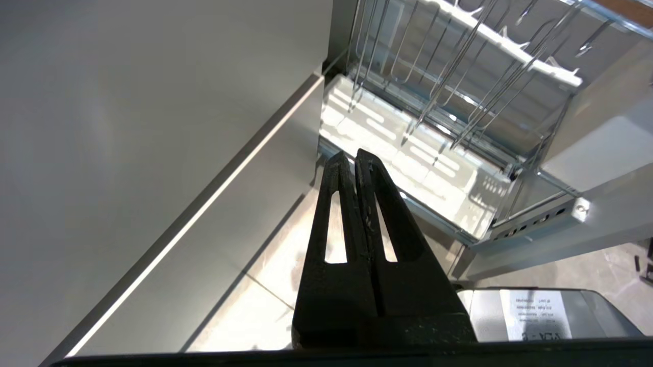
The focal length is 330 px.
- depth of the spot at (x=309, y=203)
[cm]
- 78.9 centimetres
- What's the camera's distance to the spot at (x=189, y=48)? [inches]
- 8.2 inches
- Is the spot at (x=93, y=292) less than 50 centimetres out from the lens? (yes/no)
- yes
